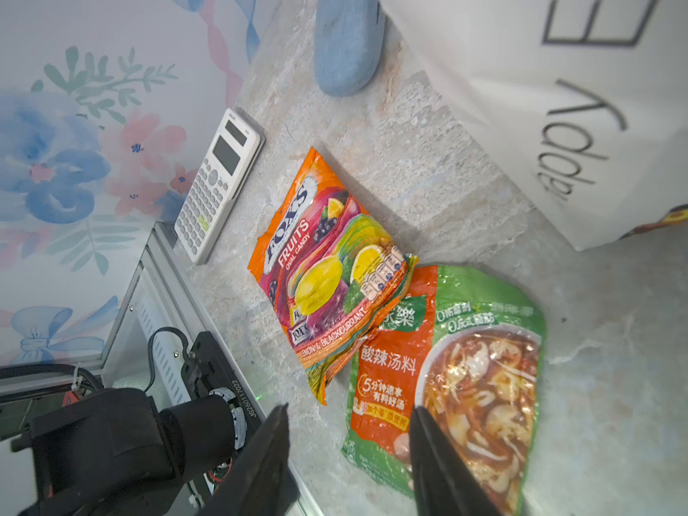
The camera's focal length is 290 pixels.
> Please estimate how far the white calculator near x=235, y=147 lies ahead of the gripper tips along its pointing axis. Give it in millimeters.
284mm.
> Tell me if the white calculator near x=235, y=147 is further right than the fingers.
No.
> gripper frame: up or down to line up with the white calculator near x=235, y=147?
Up.
